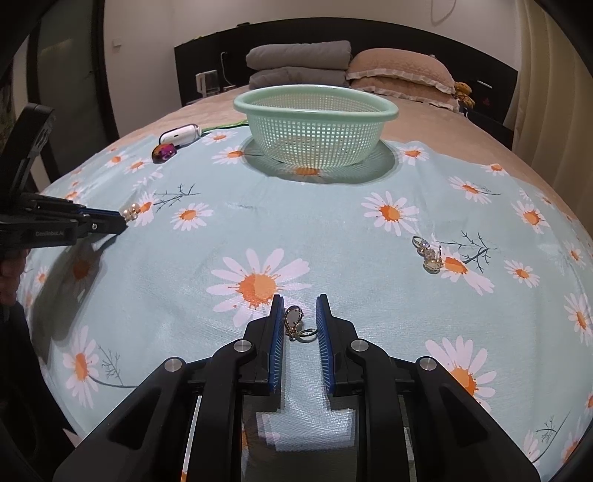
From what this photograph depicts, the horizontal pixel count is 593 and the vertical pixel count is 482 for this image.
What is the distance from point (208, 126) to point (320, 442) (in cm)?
51.9

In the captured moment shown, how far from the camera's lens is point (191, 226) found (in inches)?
7.00

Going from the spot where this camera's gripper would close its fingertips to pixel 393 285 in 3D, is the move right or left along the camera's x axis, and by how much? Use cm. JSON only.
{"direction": "right", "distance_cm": 6.0}

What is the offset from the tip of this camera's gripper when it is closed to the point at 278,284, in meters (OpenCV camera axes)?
(-0.012, -0.014, 0.006)

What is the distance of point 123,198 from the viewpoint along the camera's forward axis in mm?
223

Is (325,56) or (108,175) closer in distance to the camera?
(108,175)

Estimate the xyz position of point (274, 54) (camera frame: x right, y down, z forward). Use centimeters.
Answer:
(-13.1, -115.5, 100.3)

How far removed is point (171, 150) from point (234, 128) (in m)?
0.12

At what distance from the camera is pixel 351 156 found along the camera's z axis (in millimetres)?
237

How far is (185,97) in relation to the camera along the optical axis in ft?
5.73

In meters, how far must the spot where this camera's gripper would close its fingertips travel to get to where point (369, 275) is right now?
0.05

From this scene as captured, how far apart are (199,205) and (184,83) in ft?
7.77

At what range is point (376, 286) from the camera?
133 mm

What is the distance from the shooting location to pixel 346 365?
2.71 inches

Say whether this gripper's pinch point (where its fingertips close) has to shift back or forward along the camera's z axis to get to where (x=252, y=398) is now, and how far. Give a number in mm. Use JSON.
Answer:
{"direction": "back", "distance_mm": 41}

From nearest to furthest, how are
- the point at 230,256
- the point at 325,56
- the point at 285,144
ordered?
the point at 230,256 < the point at 285,144 < the point at 325,56

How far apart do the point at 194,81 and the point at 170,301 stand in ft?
7.78

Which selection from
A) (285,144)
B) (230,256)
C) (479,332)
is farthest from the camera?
(285,144)

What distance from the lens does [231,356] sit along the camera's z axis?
6.9 centimetres

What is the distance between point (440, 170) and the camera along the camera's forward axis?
0.24 meters

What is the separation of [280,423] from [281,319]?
0.167 feet

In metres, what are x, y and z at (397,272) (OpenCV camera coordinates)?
(0.068, 0.017, 0.142)

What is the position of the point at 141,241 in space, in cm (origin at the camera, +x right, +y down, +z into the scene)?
(-13.4, -0.5, 16.5)

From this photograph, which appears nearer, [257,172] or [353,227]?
[353,227]

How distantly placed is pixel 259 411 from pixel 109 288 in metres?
0.14

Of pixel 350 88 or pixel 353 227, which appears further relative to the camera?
pixel 350 88

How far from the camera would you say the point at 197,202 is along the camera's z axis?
0.20 metres
